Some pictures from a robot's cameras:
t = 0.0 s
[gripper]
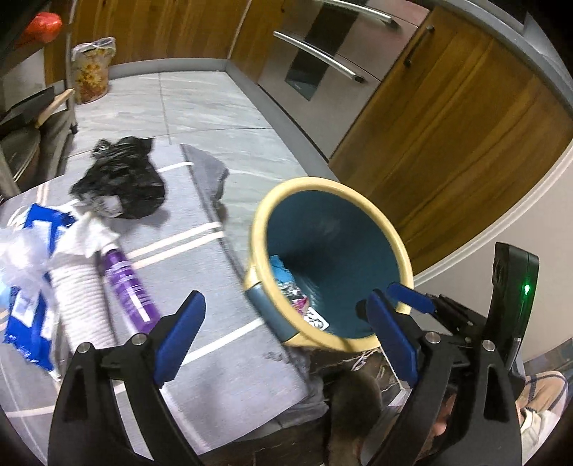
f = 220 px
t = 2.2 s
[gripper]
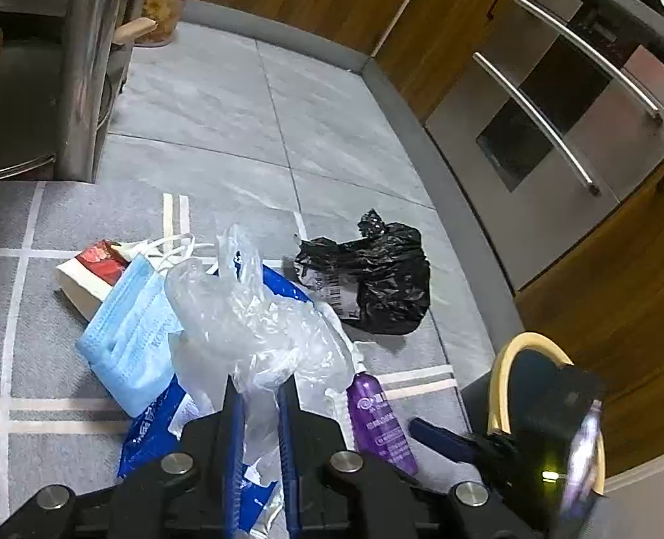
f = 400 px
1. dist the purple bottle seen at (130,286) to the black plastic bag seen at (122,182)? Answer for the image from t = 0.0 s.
0.106 metres
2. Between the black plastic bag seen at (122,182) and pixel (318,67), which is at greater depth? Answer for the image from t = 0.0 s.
Pixel (318,67)
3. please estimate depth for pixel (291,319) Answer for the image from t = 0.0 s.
0.202 metres
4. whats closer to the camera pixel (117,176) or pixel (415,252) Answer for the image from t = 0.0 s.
Pixel (117,176)
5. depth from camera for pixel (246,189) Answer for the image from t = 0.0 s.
0.632 metres
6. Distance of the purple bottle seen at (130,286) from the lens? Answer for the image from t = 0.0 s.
0.165 metres
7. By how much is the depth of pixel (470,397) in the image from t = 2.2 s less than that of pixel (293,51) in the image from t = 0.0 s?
0.194 metres
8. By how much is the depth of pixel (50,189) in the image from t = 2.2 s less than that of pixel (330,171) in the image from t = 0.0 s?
0.414 metres
